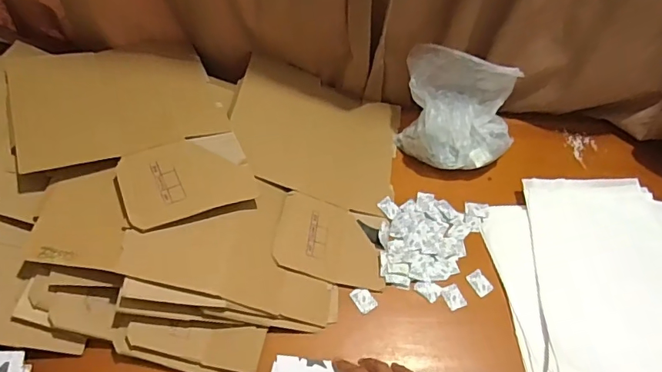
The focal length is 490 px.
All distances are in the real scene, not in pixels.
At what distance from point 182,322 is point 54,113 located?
0.403m

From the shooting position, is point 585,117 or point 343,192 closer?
point 343,192

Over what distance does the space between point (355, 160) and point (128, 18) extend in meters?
0.489

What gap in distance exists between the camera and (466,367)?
0.703 m

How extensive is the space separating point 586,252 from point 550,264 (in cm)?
7.6

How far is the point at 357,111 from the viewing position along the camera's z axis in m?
0.954

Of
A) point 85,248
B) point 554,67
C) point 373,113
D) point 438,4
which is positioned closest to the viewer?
point 85,248

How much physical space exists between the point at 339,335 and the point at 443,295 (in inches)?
6.93

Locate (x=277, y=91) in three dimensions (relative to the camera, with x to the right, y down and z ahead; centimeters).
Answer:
(-9.9, -17.6, 90.4)

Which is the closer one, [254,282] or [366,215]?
[254,282]

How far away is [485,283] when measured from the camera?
2.545 ft

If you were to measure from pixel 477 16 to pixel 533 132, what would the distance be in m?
0.281

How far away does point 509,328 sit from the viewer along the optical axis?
0.737m

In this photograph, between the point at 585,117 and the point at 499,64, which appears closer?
the point at 499,64

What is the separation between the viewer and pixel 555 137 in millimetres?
948

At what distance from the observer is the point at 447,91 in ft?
2.931

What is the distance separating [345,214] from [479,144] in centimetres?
27.2

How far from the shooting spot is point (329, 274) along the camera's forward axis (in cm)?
76.6

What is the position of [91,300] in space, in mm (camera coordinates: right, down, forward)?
(-342, 163, 692)

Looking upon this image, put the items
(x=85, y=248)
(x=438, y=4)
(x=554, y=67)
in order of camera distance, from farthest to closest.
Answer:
(x=554, y=67) → (x=438, y=4) → (x=85, y=248)

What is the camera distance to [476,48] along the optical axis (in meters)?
0.837

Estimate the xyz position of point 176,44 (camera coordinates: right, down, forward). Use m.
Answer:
(-0.297, -0.273, 0.942)

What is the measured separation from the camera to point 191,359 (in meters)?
0.681
